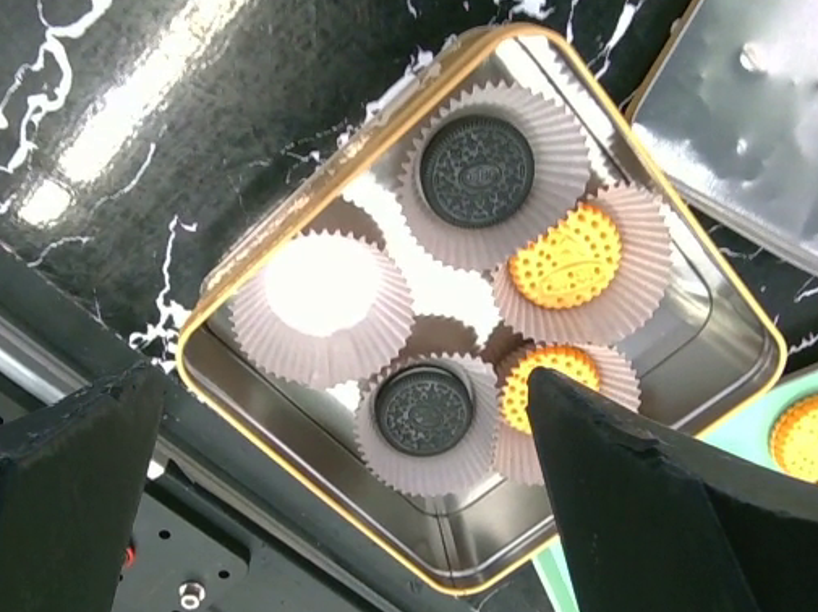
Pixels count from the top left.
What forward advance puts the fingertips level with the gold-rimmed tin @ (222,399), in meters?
0.050 m

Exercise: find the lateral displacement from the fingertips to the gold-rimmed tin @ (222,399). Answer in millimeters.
left 52 mm

